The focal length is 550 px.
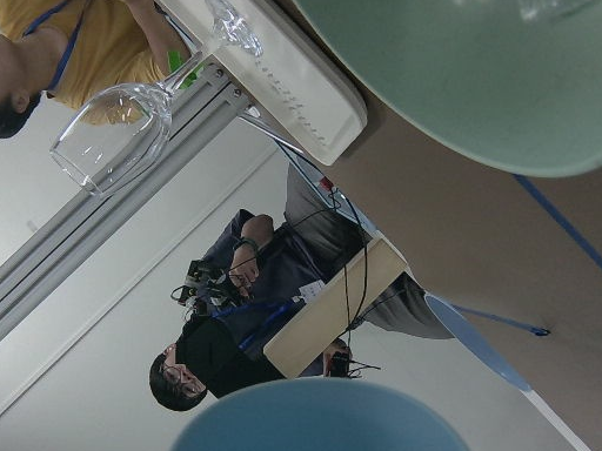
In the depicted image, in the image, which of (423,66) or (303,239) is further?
(303,239)

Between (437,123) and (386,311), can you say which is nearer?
(437,123)

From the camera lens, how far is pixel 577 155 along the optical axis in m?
0.15

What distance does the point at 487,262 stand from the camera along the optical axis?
18.44 inches

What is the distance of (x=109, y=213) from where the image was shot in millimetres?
661

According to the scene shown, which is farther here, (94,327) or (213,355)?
(94,327)

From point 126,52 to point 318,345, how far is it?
3.003 feet

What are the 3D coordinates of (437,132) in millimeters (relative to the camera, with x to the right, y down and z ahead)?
(49, -33, 198)

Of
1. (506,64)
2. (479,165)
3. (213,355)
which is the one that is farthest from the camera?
(213,355)

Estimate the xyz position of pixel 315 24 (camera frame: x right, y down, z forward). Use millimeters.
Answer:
(5, -75, 207)

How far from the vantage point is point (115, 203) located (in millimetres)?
661

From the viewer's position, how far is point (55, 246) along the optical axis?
2.135 feet

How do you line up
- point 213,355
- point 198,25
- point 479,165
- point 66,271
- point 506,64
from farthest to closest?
point 213,355 → point 66,271 → point 198,25 → point 479,165 → point 506,64

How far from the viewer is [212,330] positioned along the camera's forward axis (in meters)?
1.28

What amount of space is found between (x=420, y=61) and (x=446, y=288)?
491 millimetres

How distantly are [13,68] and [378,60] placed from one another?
53.38 inches

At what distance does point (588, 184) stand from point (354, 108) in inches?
6.76

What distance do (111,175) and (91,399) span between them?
7.640 ft

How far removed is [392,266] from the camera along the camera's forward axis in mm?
1314

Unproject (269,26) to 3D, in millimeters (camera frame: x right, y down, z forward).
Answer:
(-24, -155, 430)

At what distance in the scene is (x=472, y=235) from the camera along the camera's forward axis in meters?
0.45

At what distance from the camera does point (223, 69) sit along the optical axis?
67.3 cm

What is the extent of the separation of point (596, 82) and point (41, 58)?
58.73 inches
